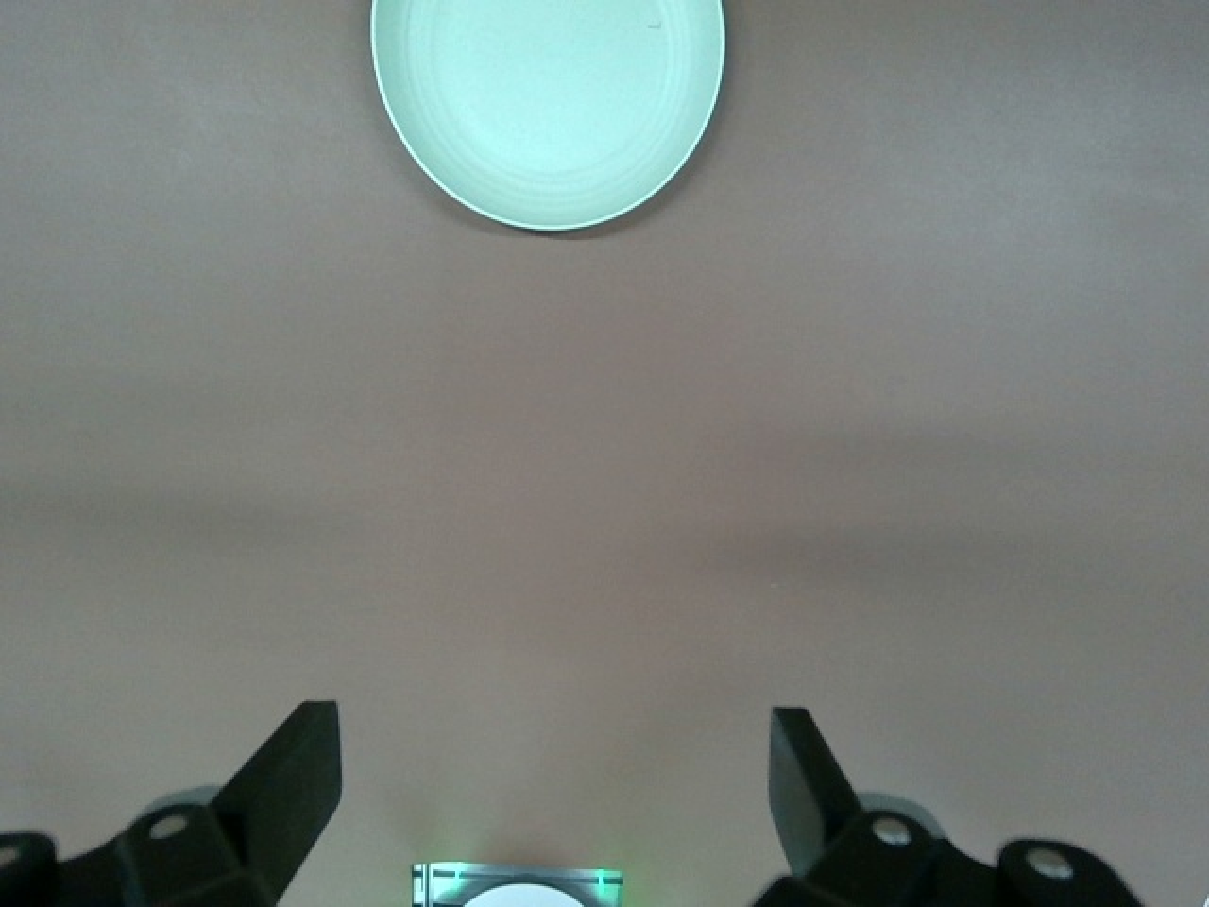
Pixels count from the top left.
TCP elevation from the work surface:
15.8 in
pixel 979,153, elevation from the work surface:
0.0 in
